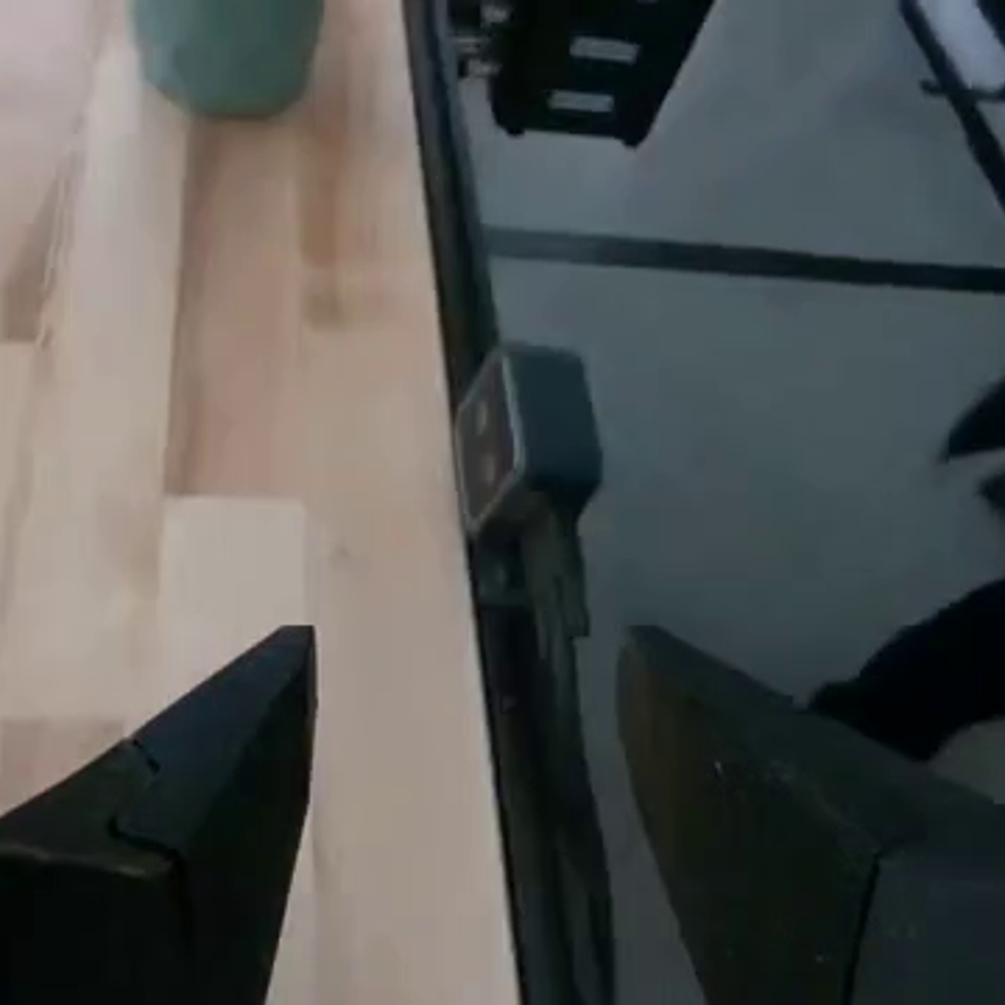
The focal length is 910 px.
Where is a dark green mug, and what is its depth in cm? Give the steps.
Pixel: (227, 51)
Edges: (140, 58), (311, 58)
Size in pixels = 311 - 140 = 171 px
Physical size ≈ 6.7 cm
Distance = focal length × physical size / size in pixels = 910 × 6.7 / 171 = 35.7 cm
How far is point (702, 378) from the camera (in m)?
1.51
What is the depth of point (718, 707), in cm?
8.2
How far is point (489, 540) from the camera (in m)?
0.28
